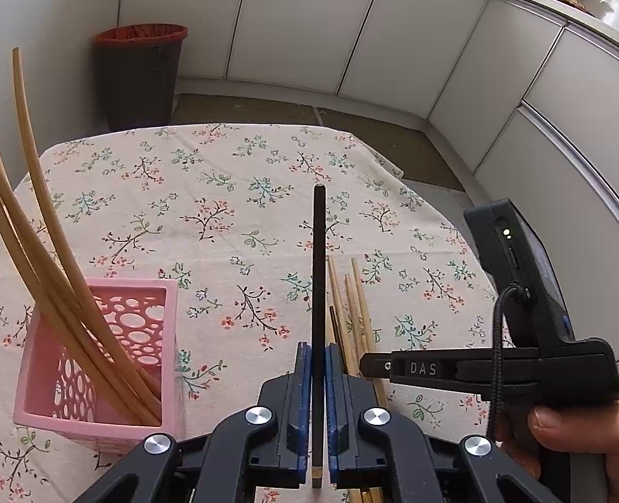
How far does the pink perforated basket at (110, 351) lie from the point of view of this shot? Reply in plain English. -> In camera coordinates, the pink perforated basket at (110, 351) has a depth of 0.132 m.
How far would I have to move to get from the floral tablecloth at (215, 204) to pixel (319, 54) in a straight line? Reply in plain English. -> The distance separating the floral tablecloth at (215, 204) and pixel (319, 54) is roughly 0.893 m.
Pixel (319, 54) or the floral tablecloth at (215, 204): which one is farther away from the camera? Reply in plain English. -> Given pixel (319, 54) and the floral tablecloth at (215, 204), the farther one from the lens is pixel (319, 54).
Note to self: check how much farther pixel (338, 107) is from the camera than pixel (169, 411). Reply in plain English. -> Along the viewing axis, pixel (338, 107) lies beyond pixel (169, 411) by 1.040 m.
